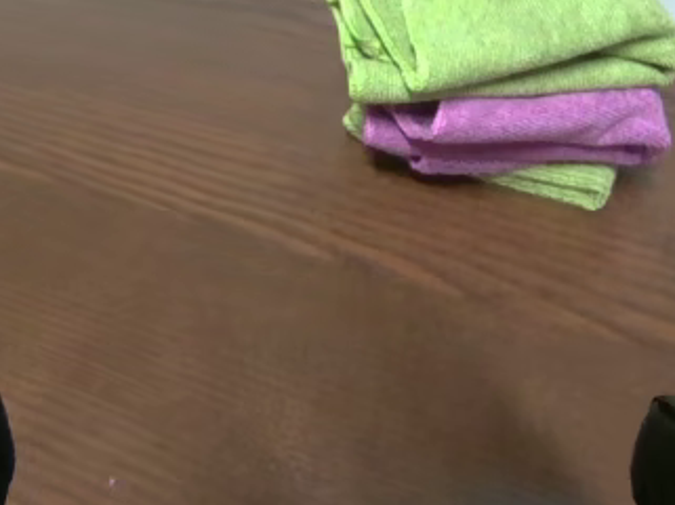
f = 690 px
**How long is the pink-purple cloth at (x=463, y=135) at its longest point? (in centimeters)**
14.8 cm

